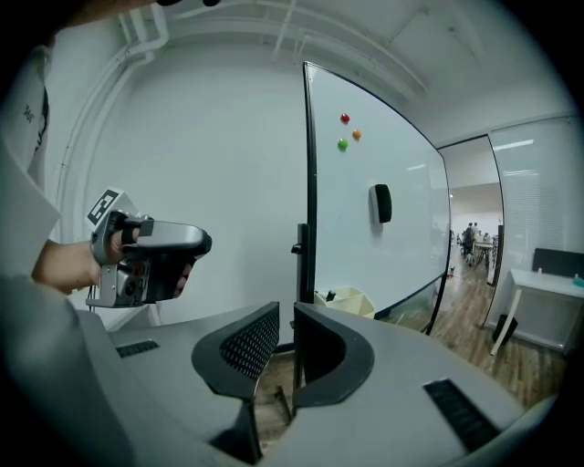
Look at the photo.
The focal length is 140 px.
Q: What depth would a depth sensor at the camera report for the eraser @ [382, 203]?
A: About 35.4 cm
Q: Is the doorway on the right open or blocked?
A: Open
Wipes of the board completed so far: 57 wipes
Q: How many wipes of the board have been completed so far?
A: So far, 57 wipes have been completed.
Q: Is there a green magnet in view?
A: Yes, there is.
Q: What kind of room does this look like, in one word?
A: Office
